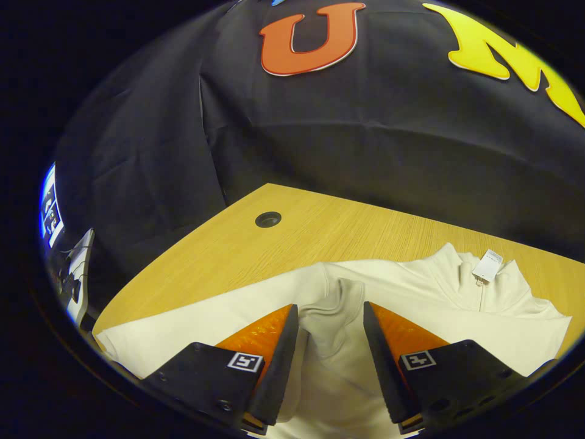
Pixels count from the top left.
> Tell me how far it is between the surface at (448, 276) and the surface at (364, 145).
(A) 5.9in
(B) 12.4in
(B) 12.4in
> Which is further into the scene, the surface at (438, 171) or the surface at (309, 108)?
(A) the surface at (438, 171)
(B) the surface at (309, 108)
(B) the surface at (309, 108)
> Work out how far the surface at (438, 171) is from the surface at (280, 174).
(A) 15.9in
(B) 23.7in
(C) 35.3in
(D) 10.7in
(A) 15.9in
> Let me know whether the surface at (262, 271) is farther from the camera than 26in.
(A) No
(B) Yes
(A) No
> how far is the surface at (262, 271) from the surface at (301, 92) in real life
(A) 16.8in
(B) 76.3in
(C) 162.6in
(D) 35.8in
(A) 16.8in
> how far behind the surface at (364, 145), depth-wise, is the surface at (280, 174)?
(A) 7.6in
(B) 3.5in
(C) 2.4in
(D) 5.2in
(A) 7.6in
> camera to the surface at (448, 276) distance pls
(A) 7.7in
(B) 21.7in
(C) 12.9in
(A) 7.7in
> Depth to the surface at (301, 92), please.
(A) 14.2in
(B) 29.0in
(A) 14.2in
